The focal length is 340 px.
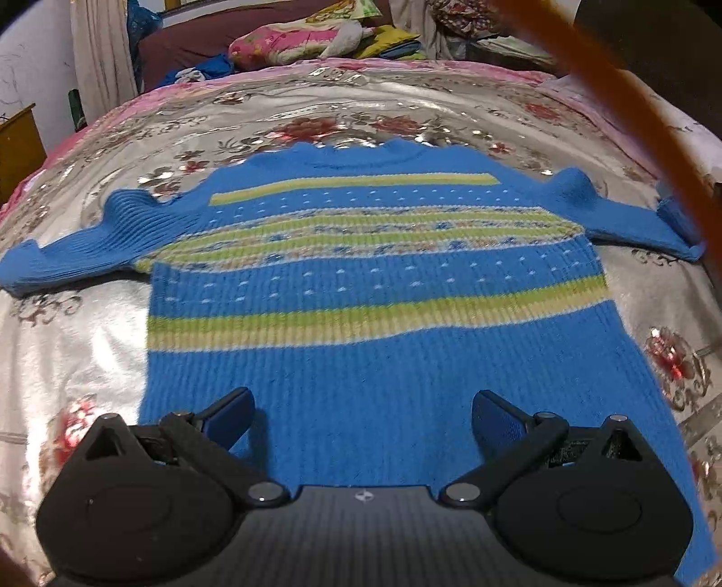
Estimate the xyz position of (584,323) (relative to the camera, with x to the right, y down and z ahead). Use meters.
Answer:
(0.146, 0.006, 0.189)

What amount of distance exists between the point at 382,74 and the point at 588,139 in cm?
49.7

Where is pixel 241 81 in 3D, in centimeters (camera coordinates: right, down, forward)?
(-34.2, -64.7, 72.8)

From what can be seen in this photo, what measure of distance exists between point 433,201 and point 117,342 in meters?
0.266

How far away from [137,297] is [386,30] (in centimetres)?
192.2

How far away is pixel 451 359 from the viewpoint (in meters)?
0.173

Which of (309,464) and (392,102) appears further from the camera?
(392,102)

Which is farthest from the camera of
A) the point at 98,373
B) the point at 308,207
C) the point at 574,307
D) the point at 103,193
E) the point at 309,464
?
the point at 103,193

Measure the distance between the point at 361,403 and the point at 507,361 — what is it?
0.276 ft

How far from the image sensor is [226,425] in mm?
112

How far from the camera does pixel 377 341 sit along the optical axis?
0.594 ft

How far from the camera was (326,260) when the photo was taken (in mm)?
211

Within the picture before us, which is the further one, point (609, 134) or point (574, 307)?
point (609, 134)

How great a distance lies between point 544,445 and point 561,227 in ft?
0.758

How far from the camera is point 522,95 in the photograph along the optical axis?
65.8 centimetres

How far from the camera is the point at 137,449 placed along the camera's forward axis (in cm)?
6.5

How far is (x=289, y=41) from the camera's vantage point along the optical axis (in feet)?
3.856

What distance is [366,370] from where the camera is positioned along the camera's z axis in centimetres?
17.0

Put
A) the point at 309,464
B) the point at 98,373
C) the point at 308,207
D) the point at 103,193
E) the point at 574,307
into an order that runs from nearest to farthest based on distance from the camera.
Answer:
the point at 309,464 → the point at 98,373 → the point at 574,307 → the point at 308,207 → the point at 103,193

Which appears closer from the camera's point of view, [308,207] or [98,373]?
[98,373]

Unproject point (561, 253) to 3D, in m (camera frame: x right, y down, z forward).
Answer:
(0.148, -0.045, 0.220)

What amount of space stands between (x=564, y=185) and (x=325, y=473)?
12.72 inches

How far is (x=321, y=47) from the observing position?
3.876 ft
